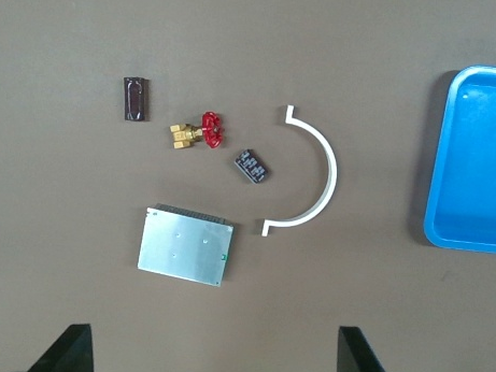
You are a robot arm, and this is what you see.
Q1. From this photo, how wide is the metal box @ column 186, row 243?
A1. The metal box @ column 186, row 243 has a width of 12.9 centimeters.

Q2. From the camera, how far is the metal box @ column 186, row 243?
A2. From the lens, the metal box @ column 186, row 243 is about 62.6 centimeters away.

